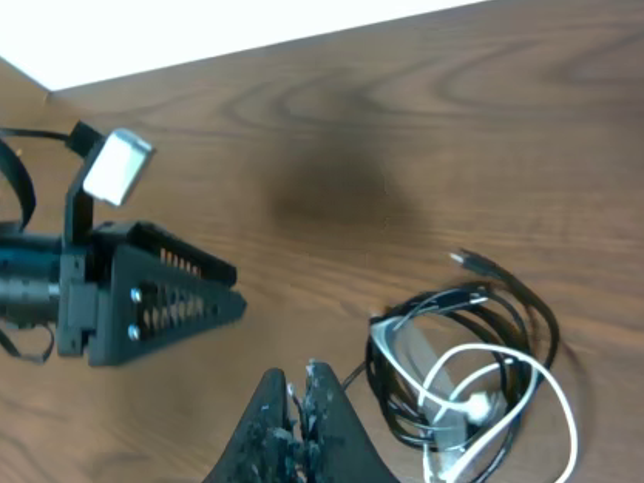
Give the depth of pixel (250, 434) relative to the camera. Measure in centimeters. From the lens, pixel (250, 434) is about 6.9 centimeters away.
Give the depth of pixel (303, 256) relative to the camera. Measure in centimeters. From the lens, pixel (303, 256) is about 52.2 centimeters away.
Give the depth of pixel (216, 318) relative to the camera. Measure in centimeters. From the lens, pixel (216, 318) is about 29.1 centimeters away.
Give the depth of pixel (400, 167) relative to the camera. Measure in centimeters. From the lens, pixel (400, 167) is about 50.6 centimeters away.
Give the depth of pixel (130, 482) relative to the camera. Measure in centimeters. From the lens, pixel (130, 482) is about 51.8 centimeters away.
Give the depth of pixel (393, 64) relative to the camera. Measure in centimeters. From the lens, pixel (393, 64) is about 56.0 centimeters away.
